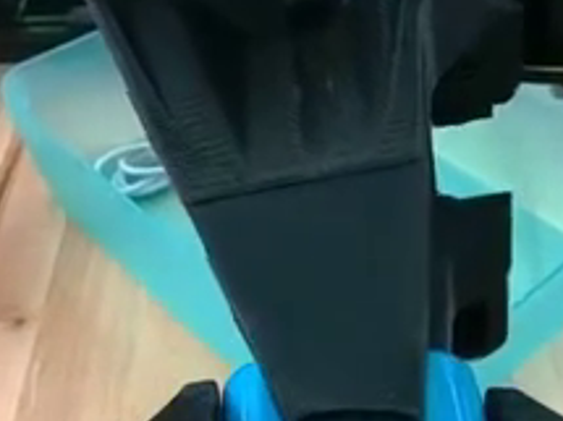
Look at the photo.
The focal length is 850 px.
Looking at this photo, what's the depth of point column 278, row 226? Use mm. 96
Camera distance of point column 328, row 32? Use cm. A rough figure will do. 11
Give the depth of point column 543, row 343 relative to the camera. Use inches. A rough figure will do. 14
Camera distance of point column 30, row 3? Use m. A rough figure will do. 0.53
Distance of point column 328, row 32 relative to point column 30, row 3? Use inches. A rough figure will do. 18
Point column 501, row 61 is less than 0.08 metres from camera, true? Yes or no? No.
